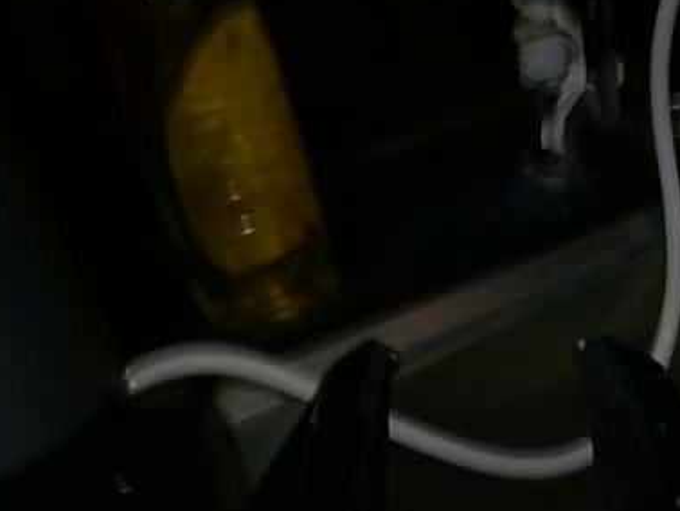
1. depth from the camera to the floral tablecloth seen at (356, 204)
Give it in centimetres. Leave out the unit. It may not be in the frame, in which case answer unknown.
unknown
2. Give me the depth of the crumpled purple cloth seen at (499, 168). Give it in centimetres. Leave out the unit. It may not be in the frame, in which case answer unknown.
unknown
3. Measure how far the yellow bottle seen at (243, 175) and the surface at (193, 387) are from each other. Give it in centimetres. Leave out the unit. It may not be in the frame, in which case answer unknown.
11.5
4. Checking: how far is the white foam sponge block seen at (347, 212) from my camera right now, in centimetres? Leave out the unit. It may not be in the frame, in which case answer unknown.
unknown
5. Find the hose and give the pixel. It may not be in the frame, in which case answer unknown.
(664, 103)
